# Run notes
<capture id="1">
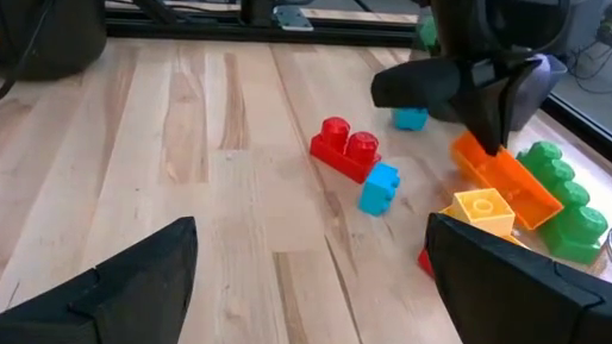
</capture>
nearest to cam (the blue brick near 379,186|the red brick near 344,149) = the blue brick
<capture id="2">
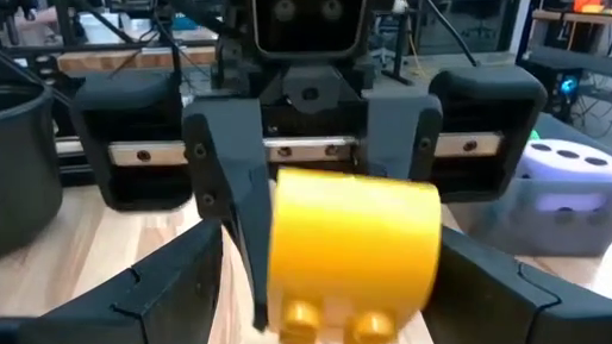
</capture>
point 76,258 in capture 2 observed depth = 34.4 centimetres
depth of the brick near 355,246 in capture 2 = 7.6 centimetres
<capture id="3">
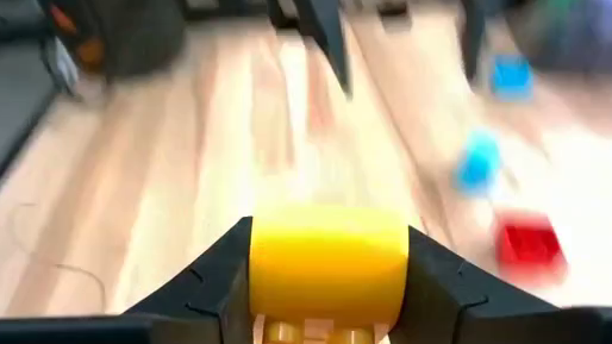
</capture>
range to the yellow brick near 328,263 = 8.4 centimetres
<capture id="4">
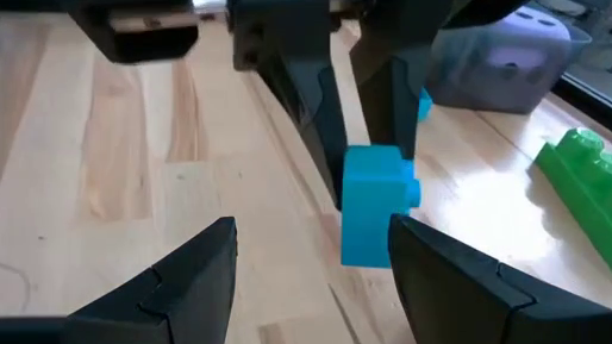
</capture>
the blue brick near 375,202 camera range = 12.2 centimetres
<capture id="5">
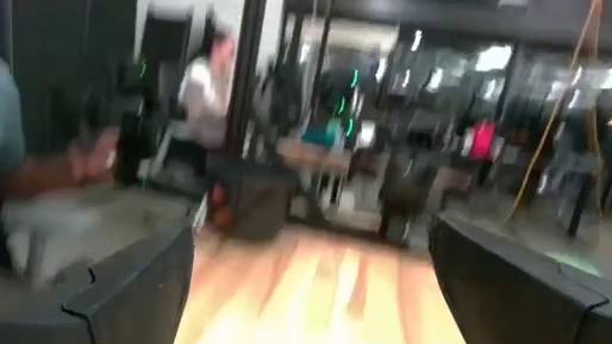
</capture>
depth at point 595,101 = 397.6 centimetres
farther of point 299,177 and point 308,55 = point 308,55
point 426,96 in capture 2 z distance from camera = 14.4 centimetres
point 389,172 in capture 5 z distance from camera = 63.6 centimetres
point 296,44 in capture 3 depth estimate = 52.1 centimetres
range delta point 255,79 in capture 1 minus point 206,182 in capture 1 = 16.6 centimetres
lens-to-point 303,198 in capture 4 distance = 26.3 centimetres
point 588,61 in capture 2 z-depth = 286.7 centimetres
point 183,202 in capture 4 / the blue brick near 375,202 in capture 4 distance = 15.5 centimetres
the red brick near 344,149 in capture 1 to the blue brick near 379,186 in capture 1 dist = 6.9 centimetres
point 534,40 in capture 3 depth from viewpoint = 44.0 centimetres
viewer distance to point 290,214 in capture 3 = 9.1 centimetres
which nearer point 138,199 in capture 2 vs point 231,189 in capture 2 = point 231,189 in capture 2
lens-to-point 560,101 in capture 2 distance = 294.9 centimetres
